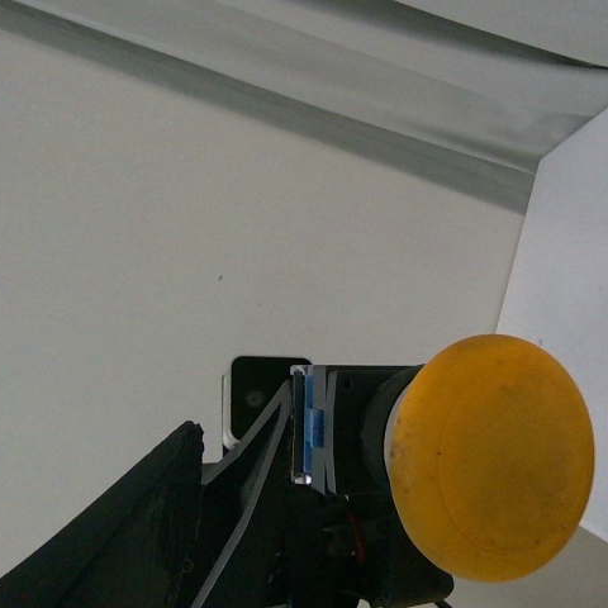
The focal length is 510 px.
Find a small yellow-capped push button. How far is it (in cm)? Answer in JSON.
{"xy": [490, 462], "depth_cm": 7.7}
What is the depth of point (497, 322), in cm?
80.8
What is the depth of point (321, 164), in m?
0.80
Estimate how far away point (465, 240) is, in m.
0.81
